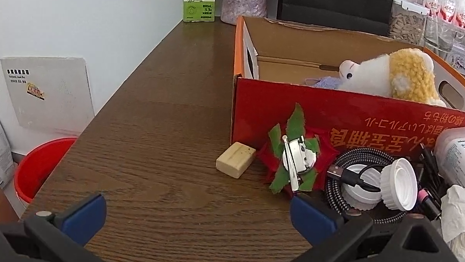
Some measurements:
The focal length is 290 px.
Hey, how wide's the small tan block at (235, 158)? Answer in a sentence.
I'd put it at 2.4 cm.
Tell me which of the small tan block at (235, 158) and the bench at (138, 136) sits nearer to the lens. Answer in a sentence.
The closer one is the small tan block.
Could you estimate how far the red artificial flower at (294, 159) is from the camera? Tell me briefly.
21.4 cm from the camera.
